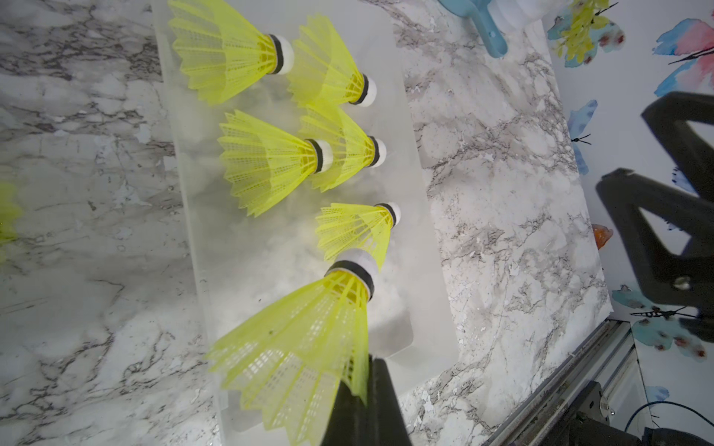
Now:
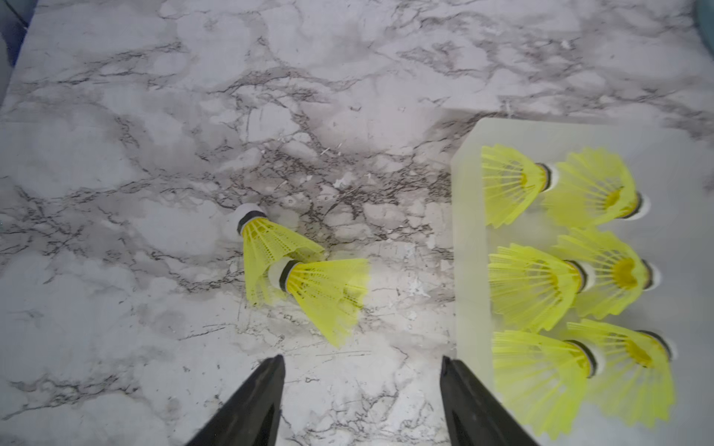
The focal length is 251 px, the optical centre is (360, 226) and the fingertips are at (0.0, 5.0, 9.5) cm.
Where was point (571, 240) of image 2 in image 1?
[311, 121]
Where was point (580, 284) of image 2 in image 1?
[317, 165]
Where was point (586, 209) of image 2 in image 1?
[319, 87]
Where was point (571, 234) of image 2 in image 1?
[308, 113]
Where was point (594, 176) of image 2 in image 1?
[319, 50]
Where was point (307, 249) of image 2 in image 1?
out of view
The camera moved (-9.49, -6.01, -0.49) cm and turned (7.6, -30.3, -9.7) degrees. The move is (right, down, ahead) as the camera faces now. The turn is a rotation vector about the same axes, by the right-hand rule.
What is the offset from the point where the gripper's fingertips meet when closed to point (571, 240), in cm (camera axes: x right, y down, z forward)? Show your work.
In image 1: (311, 121)
Lens distortion: small
Corrected for the turn = (311, 121) rotated by (-7.6, 30.3, 9.7) degrees = (463, 159)
Shift in x = 463 - 571 = -108 px
Pixels from centre = 463 - 360 = 103 px
Depth = (focal length * move right - pixels from centre * move ahead) / shift = (251 * (-9.49) - 103 * (-0.49)) / (-108) = (-2381.99 - (-50.47)) / (-108) = -2331.52 / (-108) = 21.6 cm
Right of the camera = (x - centre x) * depth / focal length = (571 - 360) * 21.6 / 251 = 18.2 cm
Down from the camera = (y - centre y) * depth / focal length = (240 - 226) * 21.6 / 251 = 1.2 cm
From the fingertips = (right, down, depth) - fingertips = (18.2, 1.2, 21.6) - (0.0, 5.0, 9.5) = (18.2, -3.8, 12.1) cm
Between the fingers? no
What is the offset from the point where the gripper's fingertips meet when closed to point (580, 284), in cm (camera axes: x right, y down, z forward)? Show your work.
In image 1: (317, 165)
Lens distortion: small
Corrected for the turn = (317, 165) rotated by (-7.6, 30.3, 9.7) degrees = (462, 203)
Shift in x = 462 - 580 = -118 px
Pixels from centre = 462 - 360 = 102 px
Depth = (focal length * move right - pixels from centre * move ahead) / shift = (251 * (-9.49) - 102 * (-0.49)) / (-118) = (-2381.99 - (-49.98)) / (-118) = -2332.01 / (-118) = 19.8 cm
Right of the camera: about 17.4 cm
Down from the camera: about 4.2 cm
From the fingertips = (right, down, depth) - fingertips = (17.4, 4.2, 19.8) - (0.0, 5.0, 9.5) = (17.4, -0.8, 10.3) cm
Between the fingers? no
